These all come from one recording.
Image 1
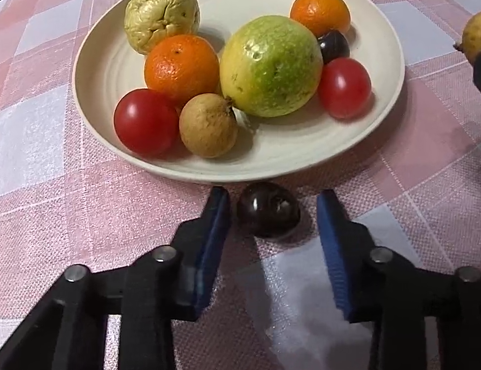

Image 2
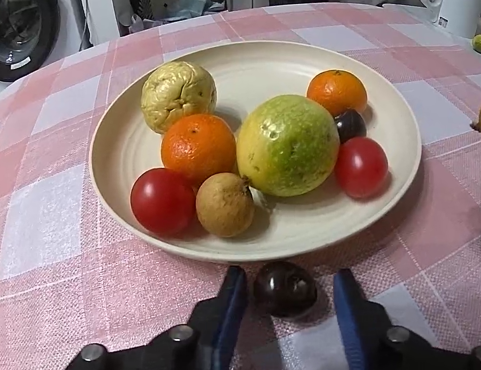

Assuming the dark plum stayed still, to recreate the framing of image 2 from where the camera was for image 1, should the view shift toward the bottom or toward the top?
Toward the top
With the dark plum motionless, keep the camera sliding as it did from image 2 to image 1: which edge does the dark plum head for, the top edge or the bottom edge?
The top edge
